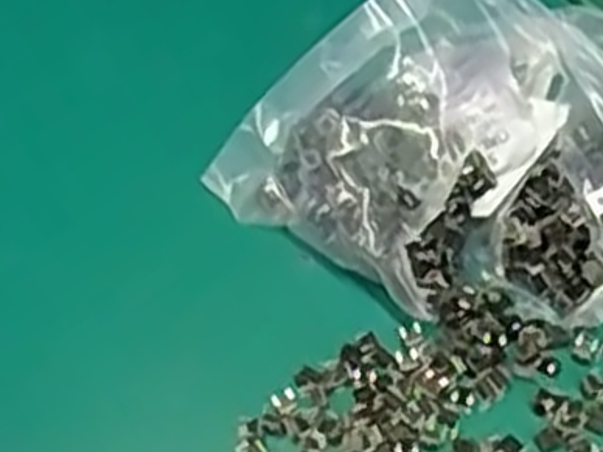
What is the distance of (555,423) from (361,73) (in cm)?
11.8

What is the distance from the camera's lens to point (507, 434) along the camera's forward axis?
0.331m

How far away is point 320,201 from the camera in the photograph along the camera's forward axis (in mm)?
358

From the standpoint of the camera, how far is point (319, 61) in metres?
0.359

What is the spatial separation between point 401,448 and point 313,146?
0.096 m

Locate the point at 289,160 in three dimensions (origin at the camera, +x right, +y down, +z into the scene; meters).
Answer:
(-0.004, -0.020, 0.370)

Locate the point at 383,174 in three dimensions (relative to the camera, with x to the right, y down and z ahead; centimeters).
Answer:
(2.4, -1.5, 35.3)

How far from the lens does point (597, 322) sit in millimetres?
344

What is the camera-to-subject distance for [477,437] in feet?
1.085

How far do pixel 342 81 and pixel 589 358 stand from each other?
4.34 inches

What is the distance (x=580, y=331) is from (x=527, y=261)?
0.026 m

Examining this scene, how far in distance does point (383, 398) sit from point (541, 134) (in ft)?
0.305

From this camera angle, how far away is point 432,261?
0.352 metres

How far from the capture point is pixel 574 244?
0.347 meters

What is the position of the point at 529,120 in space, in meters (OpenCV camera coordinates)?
(0.070, -0.032, 0.360)

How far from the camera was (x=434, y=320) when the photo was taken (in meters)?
0.347

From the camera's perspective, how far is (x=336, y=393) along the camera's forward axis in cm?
33.9
